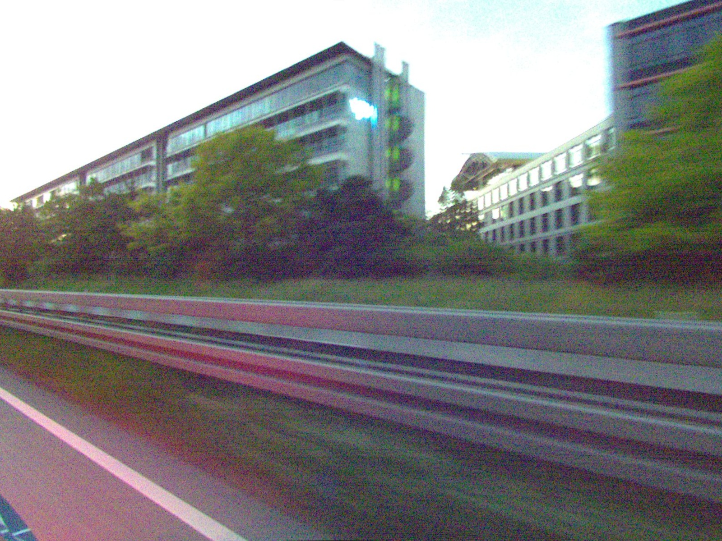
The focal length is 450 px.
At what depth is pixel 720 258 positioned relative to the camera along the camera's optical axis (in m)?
19.5

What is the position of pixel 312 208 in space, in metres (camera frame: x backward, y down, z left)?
(-33.70, -4.54, 3.67)

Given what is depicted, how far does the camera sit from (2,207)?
57.8 metres

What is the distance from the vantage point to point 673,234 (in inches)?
610

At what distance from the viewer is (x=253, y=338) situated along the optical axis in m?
11.5

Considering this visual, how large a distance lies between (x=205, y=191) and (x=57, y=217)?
42.9 meters

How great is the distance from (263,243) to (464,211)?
139 ft

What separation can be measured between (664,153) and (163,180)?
6936 centimetres

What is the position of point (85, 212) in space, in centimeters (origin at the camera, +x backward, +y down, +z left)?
(-5352, -692, 3367)

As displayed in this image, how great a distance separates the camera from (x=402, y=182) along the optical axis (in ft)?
169

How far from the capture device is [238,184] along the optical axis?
3608cm

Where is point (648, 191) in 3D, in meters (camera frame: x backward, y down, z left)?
(-16.86, -2.79, -10.46)

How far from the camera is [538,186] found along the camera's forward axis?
207ft

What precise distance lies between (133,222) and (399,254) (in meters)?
31.4

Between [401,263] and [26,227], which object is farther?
[26,227]

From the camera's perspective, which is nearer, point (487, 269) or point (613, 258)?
point (613, 258)

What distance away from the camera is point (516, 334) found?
45.4ft

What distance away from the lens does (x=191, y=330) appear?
13.4 m

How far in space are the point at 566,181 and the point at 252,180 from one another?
41.1 m

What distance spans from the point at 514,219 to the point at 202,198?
52.2 m

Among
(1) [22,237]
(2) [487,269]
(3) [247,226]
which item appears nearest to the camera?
(2) [487,269]

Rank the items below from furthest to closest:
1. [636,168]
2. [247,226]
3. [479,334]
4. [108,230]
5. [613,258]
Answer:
1. [108,230]
2. [247,226]
3. [613,258]
4. [636,168]
5. [479,334]
